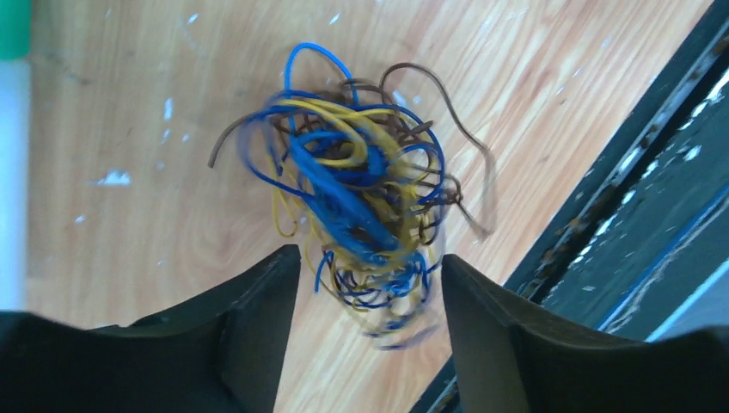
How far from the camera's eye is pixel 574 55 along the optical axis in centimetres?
17.6

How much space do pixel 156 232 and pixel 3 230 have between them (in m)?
0.055

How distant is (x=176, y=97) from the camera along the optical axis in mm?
154

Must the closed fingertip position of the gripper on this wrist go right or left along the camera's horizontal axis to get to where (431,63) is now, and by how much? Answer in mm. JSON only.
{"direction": "right", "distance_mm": 28}

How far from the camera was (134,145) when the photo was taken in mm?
161

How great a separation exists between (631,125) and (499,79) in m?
0.099

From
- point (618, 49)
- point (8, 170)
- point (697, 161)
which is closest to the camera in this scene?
point (8, 170)

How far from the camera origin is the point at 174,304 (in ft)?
0.670

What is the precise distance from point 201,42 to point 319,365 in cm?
20.2

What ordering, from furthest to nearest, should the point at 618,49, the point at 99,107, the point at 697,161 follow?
the point at 697,161
the point at 618,49
the point at 99,107

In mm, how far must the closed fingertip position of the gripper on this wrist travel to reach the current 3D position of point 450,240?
83

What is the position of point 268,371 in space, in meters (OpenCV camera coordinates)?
(-0.028, 0.045, 0.103)

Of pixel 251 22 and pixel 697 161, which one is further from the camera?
pixel 697 161

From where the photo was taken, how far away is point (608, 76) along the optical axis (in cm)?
18.4

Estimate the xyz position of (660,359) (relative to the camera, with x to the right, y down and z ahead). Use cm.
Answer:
(3.0, 1.6, 3.8)

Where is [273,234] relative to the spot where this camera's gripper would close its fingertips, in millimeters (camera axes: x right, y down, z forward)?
(-50, -6, 45)

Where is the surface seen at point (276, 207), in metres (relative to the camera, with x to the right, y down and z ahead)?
(-0.048, -0.001, 0.187)

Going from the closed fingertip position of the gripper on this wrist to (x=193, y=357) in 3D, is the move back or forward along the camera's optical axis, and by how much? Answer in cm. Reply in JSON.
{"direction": "back", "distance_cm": 9.1}

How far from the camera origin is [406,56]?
0.534 ft

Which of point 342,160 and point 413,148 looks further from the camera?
point 413,148

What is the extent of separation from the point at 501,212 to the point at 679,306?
19.3 centimetres

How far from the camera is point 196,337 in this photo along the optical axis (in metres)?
0.060

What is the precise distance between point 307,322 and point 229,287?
13.8cm

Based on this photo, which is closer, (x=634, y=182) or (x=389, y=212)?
(x=389, y=212)

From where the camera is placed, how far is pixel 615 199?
23.0 cm

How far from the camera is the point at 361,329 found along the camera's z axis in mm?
240
